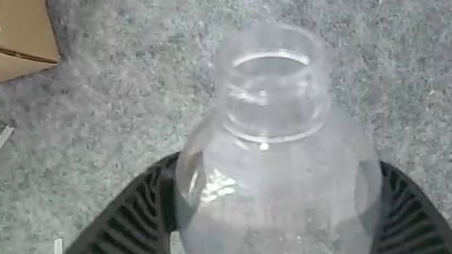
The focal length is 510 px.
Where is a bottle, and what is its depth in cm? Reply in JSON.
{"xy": [278, 171], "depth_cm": 11.8}
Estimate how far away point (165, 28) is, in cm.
21.8
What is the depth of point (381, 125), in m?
0.216
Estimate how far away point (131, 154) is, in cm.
21.6
